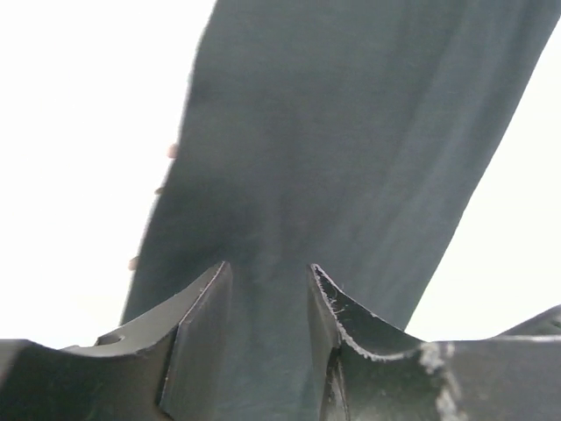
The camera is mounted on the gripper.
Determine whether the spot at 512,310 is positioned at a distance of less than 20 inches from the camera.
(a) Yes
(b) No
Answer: (a)
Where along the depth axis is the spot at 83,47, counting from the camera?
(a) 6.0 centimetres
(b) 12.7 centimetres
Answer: (b)
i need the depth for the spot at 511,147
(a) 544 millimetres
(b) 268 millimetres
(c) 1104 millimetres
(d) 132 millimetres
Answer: (b)
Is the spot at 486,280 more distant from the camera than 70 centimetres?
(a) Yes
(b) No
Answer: (b)
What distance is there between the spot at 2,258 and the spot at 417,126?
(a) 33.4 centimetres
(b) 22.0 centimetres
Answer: (b)
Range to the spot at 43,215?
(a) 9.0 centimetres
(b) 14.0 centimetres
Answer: (b)
